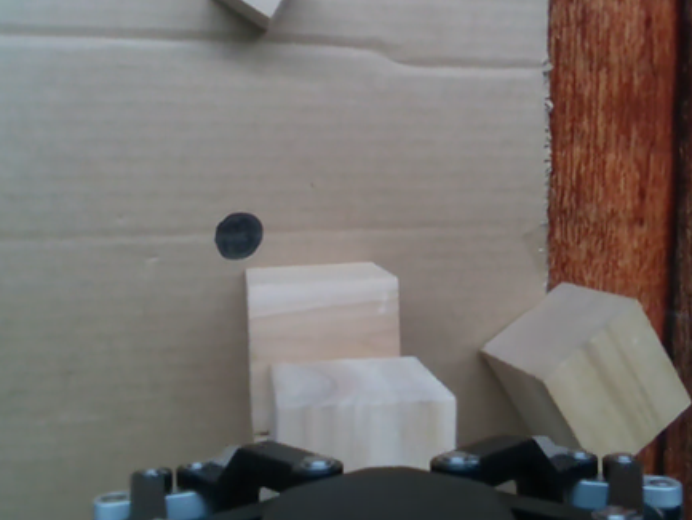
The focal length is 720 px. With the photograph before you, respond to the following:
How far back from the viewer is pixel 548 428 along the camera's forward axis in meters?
0.341

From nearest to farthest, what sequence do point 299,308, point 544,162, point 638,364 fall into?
point 299,308, point 638,364, point 544,162

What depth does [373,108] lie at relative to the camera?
1.129ft

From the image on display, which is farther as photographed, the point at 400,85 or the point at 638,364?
the point at 400,85

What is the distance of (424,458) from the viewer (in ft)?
0.786

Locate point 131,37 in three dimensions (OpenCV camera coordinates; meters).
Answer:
(-0.094, -0.098, 0.325)

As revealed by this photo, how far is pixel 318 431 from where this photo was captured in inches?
9.21

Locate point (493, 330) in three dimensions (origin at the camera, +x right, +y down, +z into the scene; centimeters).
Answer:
(7.6, 3.6, 36.7)

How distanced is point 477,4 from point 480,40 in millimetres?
18

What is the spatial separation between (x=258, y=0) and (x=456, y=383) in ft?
0.671

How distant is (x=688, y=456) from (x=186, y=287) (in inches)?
11.44

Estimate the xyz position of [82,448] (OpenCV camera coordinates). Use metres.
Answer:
(-0.120, 0.086, 0.344)

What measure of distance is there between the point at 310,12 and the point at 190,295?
5.60 inches

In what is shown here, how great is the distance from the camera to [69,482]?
1.130 feet

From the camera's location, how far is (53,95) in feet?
1.065

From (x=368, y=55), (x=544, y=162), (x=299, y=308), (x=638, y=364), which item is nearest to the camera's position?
(x=299, y=308)

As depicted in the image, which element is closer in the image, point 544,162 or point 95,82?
point 95,82

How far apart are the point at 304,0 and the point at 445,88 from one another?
7.8 centimetres

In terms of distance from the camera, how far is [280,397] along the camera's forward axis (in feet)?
0.796

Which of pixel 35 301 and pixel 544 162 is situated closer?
pixel 35 301

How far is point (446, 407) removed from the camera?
0.788 ft

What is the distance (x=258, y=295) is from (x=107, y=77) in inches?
4.89

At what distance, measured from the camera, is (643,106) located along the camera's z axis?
372 mm
